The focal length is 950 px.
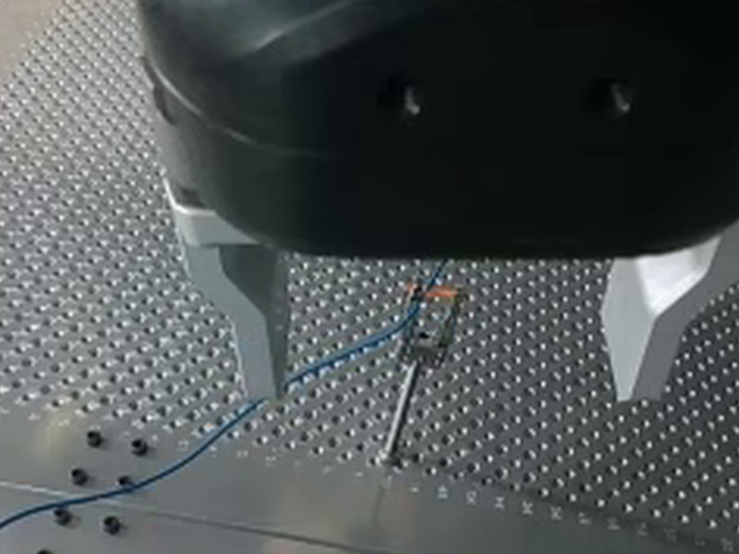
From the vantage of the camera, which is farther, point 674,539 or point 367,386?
point 367,386

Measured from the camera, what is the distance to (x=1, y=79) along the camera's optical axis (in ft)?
2.950

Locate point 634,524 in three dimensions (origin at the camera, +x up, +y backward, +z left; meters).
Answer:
(-0.171, -0.647, -0.183)

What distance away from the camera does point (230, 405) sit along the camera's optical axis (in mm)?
668

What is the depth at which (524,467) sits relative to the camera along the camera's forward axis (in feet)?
2.188

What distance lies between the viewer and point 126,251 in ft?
2.501

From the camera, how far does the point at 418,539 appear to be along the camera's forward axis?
0.612 metres

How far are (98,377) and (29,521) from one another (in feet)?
0.394

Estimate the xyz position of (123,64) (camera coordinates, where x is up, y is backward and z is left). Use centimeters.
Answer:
(20.7, -94.7, 24.0)

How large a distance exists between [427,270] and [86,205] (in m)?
0.288

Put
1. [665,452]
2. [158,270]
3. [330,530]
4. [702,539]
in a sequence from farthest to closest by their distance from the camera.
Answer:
[158,270] → [665,452] → [702,539] → [330,530]

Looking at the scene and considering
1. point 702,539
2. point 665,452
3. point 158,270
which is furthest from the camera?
point 158,270

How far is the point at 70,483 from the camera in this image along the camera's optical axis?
0.605 metres

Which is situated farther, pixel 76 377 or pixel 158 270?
pixel 158 270

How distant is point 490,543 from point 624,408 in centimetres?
17.2

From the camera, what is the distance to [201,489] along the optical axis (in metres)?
0.615

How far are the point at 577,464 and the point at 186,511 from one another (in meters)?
0.278

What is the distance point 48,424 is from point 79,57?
0.443m

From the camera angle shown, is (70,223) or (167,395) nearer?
(167,395)

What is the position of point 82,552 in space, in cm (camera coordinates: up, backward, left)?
(-16.7, -57.1, 17.4)

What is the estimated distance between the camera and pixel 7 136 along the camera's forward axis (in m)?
0.842

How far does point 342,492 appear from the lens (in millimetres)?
630

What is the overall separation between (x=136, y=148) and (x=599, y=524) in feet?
1.671
